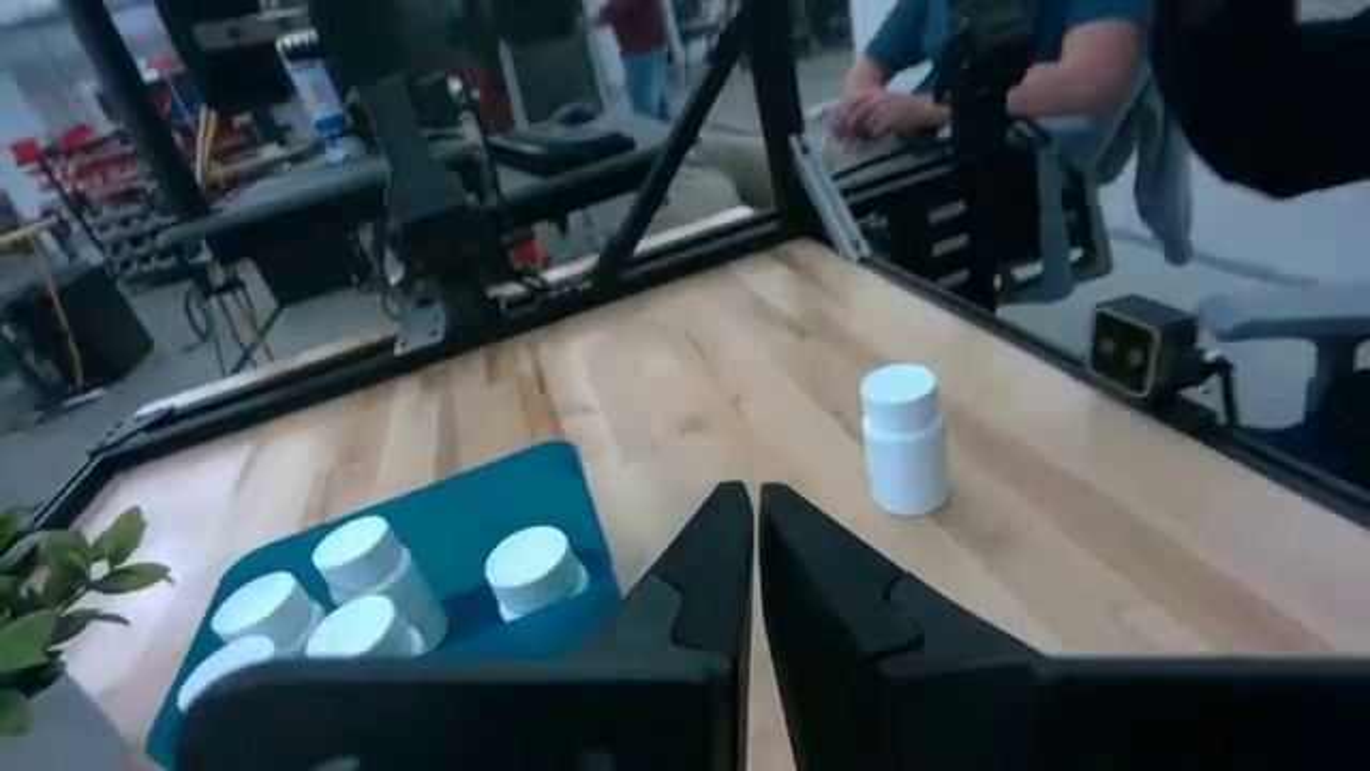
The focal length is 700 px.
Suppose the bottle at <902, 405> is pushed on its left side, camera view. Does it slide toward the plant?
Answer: No.
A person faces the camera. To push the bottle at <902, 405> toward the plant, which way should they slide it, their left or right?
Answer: Right.
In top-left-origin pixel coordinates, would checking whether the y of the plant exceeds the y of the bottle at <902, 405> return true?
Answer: Yes.
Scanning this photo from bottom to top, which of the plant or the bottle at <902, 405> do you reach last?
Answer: The bottle.
